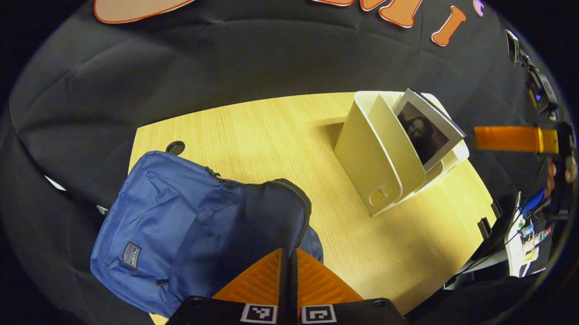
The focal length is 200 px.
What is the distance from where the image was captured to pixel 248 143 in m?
0.505

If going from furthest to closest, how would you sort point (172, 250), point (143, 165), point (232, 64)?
point (232, 64) > point (143, 165) > point (172, 250)

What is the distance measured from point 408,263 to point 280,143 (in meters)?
0.482

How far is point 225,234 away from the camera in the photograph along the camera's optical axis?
26.1cm

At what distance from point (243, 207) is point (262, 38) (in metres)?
0.425

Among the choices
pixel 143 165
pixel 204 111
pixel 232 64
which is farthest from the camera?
pixel 204 111

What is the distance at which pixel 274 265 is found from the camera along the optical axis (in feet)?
0.361

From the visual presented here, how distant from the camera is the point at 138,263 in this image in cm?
19.2

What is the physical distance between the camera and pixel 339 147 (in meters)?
0.486

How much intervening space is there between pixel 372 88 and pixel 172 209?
812 millimetres

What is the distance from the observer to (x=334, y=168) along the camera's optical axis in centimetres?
48.5

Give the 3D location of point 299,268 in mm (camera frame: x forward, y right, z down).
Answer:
(106, 7, 76)

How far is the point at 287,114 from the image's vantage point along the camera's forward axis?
59.2 cm

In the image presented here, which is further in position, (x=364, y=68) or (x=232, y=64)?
(x=364, y=68)

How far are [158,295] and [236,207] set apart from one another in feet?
0.705

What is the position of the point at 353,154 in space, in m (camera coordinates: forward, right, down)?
(0.434, 0.147, -0.022)

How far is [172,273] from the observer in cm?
20.5

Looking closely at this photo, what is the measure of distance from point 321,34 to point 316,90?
26.4 cm

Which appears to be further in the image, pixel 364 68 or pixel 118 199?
pixel 364 68

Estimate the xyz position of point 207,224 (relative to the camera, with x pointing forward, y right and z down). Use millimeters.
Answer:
(268, -127, 107)

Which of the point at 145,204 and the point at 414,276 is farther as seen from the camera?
the point at 414,276

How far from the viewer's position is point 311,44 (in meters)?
0.428

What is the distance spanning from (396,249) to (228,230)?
0.373 metres
